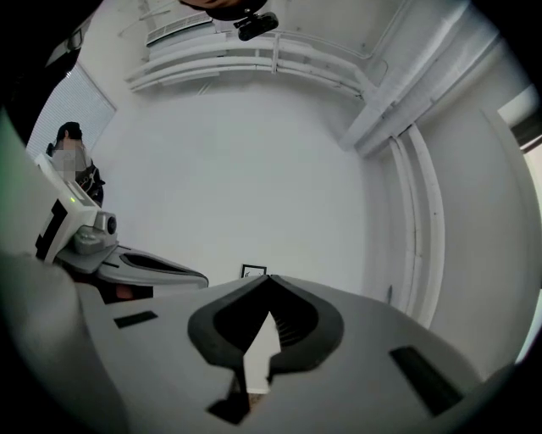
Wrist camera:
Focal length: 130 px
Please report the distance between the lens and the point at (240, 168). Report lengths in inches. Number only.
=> 35.5
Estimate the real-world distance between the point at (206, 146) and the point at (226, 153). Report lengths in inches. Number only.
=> 8.3
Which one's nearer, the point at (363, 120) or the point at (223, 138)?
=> point at (363, 120)
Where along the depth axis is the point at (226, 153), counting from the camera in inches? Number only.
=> 36.1
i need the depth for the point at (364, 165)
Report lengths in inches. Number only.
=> 40.2
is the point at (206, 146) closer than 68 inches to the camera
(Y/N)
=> Y
